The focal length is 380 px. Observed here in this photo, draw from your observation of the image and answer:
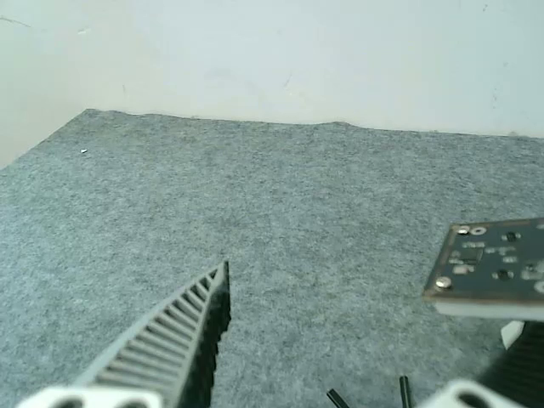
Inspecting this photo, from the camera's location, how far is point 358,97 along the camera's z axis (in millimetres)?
483

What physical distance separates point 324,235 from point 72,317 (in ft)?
0.741

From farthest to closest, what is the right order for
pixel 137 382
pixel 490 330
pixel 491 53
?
1. pixel 491 53
2. pixel 490 330
3. pixel 137 382

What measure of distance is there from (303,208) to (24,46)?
49.7 centimetres

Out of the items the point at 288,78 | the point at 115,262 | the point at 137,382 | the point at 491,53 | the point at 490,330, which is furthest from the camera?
the point at 288,78

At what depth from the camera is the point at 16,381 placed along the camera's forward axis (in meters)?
0.273

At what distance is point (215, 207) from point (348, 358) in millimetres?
207

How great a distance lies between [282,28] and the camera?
1.494ft

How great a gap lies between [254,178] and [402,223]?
0.559 feet

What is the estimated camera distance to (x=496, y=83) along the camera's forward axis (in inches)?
17.07

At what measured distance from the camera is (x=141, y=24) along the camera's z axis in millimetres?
501

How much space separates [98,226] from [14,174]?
184mm

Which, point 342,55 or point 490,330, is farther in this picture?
point 342,55

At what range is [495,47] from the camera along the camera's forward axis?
41.1 cm

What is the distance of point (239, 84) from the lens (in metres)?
0.516

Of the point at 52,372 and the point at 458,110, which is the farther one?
the point at 458,110

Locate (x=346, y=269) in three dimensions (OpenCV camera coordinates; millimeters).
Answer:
(65, 55, 327)

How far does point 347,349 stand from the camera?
272 mm

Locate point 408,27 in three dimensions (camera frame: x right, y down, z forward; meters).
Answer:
(0.151, -0.193, 0.420)

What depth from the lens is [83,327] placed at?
30.4cm

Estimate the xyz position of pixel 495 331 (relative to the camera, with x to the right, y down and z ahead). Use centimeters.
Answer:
(16.1, 9.0, 27.4)

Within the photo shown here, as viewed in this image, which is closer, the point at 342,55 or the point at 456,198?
the point at 456,198

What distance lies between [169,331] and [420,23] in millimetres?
434
